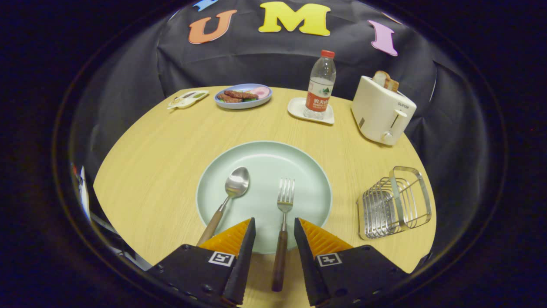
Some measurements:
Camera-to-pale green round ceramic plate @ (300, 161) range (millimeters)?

240 mm

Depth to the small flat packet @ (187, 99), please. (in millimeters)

451 mm

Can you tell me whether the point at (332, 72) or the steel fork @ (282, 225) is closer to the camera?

the steel fork @ (282, 225)

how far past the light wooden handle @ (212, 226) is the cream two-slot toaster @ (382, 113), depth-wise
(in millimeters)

110 mm

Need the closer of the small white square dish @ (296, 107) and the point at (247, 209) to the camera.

the point at (247, 209)

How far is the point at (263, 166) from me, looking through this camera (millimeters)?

241 mm

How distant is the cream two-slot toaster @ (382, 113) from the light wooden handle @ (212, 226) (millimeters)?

408 mm

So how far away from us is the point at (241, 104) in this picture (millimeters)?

372 mm

